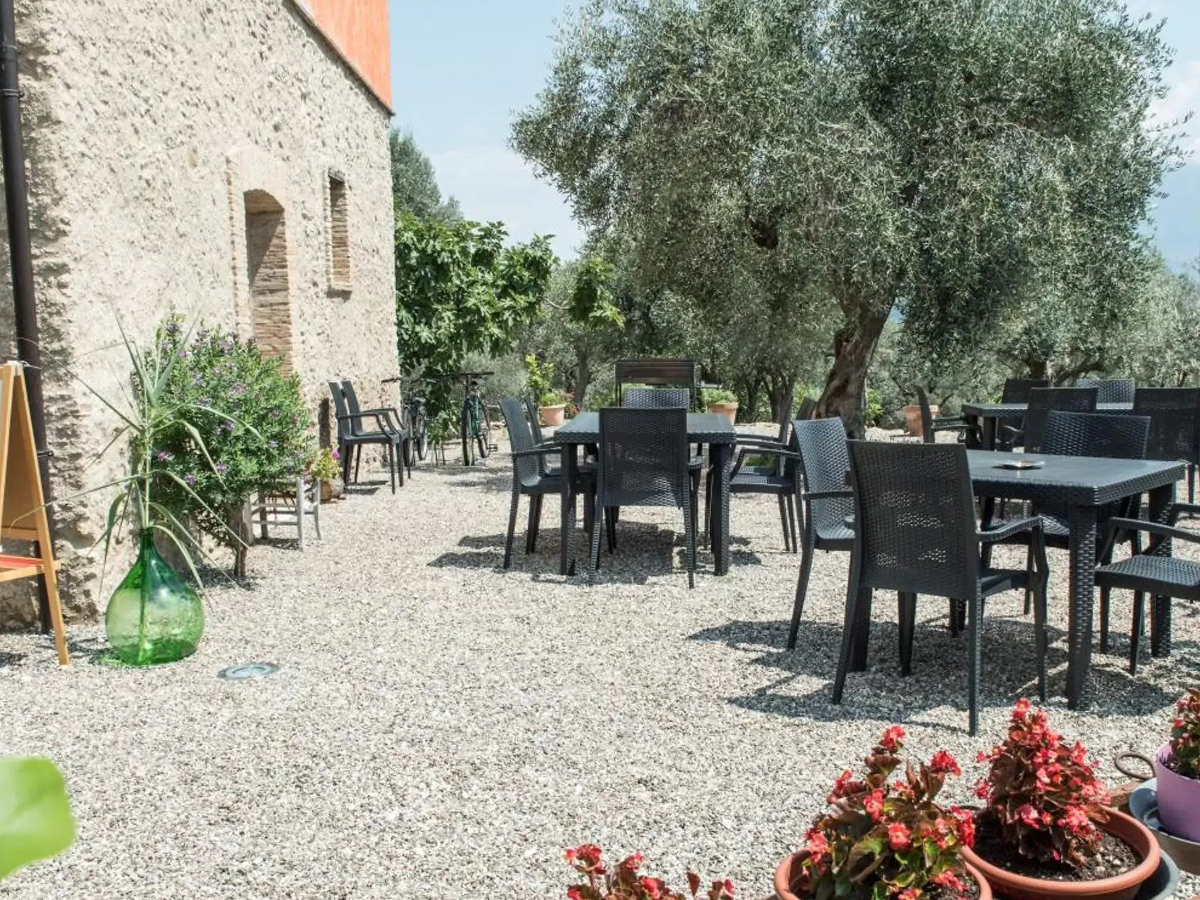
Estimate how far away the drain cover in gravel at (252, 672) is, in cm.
450.4
